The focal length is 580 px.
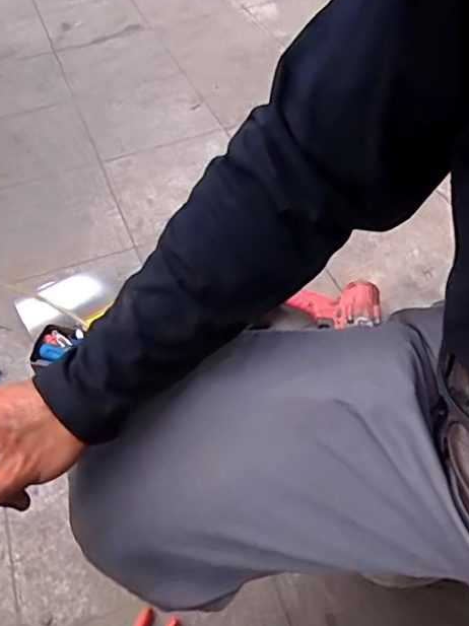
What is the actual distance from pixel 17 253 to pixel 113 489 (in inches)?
29.60

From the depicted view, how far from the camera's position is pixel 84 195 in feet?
3.943

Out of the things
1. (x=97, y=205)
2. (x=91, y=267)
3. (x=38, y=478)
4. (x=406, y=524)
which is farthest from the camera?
(x=97, y=205)

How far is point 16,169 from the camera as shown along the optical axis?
4.086ft

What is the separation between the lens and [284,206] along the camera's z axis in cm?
40.2

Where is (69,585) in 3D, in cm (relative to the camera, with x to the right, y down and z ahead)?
(-20.4, 33.3, 71.0)

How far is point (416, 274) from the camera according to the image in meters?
1.039

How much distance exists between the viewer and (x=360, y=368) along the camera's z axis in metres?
0.459

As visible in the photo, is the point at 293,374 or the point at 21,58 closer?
the point at 293,374

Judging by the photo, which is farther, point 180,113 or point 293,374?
point 180,113

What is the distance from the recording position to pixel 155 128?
1.342m

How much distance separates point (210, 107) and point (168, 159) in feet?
0.760

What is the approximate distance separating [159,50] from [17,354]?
3.634 ft

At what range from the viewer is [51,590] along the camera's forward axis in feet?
2.314

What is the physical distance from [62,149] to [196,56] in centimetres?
57.0

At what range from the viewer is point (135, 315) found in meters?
0.408

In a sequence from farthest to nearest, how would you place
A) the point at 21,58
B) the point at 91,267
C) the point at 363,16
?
the point at 21,58 > the point at 91,267 > the point at 363,16

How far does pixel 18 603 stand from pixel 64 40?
1518 millimetres

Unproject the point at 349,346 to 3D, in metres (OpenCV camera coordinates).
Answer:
(0.094, 0.026, 0.489)

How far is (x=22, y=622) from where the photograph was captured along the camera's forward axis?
2.237 feet

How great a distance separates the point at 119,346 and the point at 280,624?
0.458 metres

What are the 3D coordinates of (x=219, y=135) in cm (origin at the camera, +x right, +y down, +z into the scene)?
(-3.7, -41.8, 133.1)
